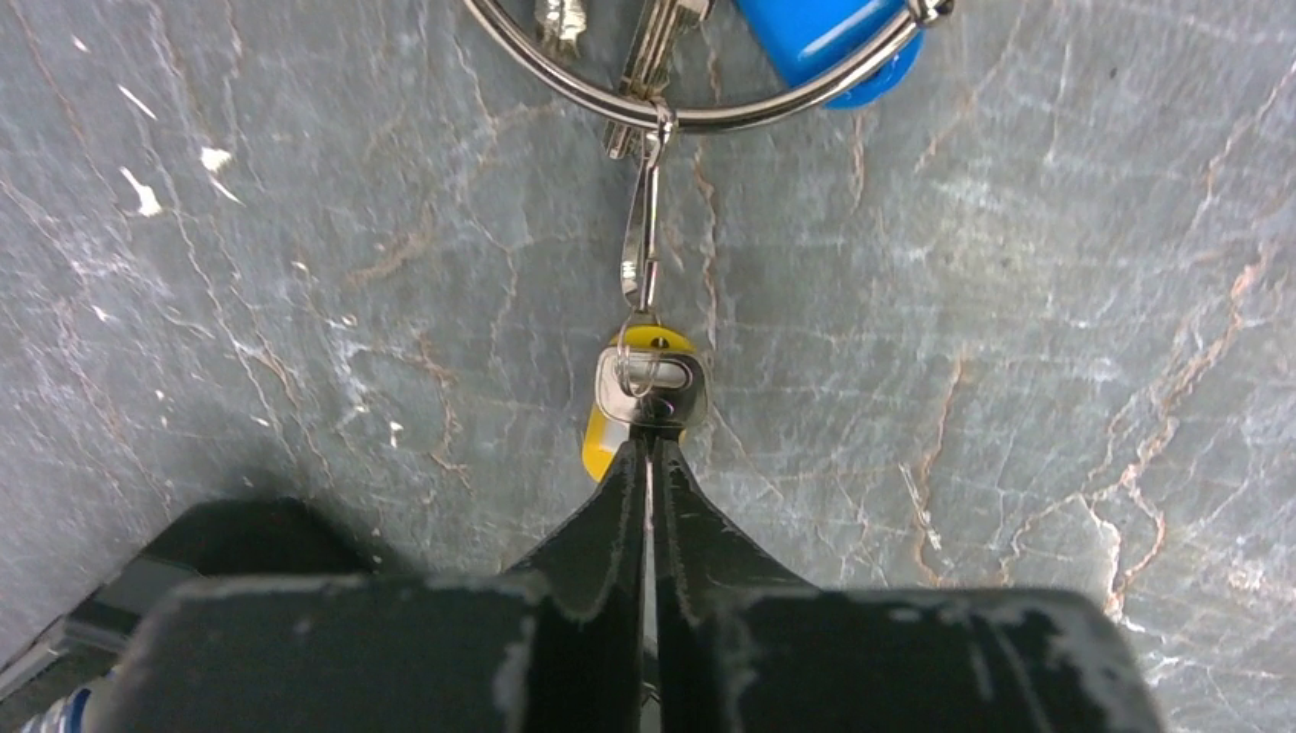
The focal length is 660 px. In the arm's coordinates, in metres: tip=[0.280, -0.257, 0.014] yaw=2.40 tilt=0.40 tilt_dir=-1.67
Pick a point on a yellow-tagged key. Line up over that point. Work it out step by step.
Yellow-tagged key: pixel (650, 384)
Spot straight below the gripper: (654, 438)
Gap right in the image ≈ 0.003 m
Gap up in the image ≈ 0.025 m
Image right, in the arm's axes = (cos(yaw), sin(yaw)) = (cos(2.40), sin(2.40)) = (-0.737, 0.675)
Image up, in the arm's axes = (-sin(yaw), cos(yaw)) = (-0.675, -0.737)
Move = gap right × image right + gap up × image up = 0.003 × (-0.737, 0.675) + 0.025 × (-0.675, -0.737) = (-0.019, -0.016) m
New position = tip + move = (0.280, -0.257) + (-0.019, -0.016) = (0.261, -0.273) m
Length of the move = √((-0.019)² + (-0.016)²) = 0.025 m
Lined up to begin with (within 0.02 m)? 0.025 ≥ 0.02, so no
